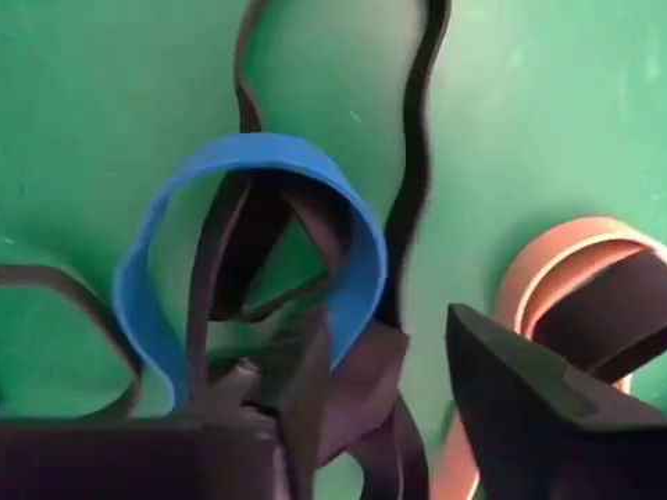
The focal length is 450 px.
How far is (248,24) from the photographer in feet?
0.39

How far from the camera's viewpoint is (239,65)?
123 millimetres

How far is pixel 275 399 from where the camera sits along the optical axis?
2.41 inches

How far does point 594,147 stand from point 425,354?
0.278 ft

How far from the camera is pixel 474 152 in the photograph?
0.430 feet

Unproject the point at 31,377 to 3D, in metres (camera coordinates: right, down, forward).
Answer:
(-0.102, 0.043, 0.156)

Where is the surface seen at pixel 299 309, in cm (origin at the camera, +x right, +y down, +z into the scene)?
(-1.0, 1.8, 13.8)

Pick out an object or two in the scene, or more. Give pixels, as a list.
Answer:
- blue band (361, 261)

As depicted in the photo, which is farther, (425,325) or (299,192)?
(425,325)

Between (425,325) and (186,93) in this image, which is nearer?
(186,93)

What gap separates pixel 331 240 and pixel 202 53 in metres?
0.06

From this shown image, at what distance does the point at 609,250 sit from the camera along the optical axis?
0.13 m

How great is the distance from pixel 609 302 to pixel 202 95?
0.429 feet

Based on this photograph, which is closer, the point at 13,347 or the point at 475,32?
the point at 475,32

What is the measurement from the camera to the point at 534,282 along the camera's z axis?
13.4 centimetres

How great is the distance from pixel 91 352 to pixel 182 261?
47 mm

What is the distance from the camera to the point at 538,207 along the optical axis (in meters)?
0.14

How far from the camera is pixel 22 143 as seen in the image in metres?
0.13
